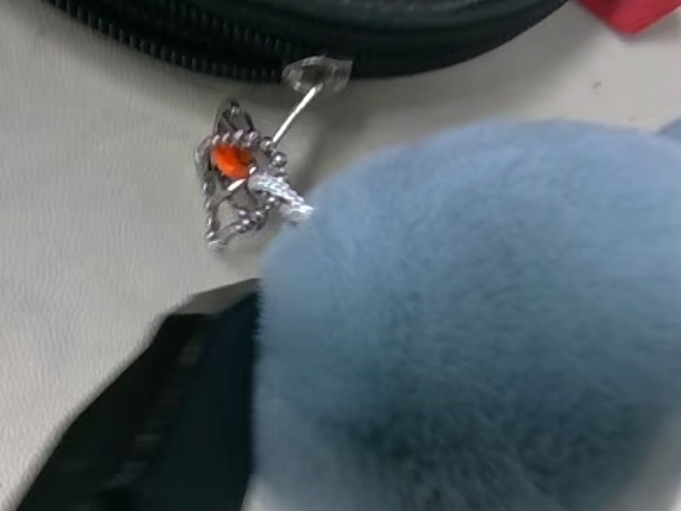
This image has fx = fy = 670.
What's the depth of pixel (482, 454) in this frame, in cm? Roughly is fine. 8 centimetres
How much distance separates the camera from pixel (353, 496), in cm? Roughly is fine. 8 centimetres
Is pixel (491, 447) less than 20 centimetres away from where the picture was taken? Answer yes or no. Yes
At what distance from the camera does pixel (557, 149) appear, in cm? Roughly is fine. 8 centimetres
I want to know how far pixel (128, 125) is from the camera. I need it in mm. 128 millimetres
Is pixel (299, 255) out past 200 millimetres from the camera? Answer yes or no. No
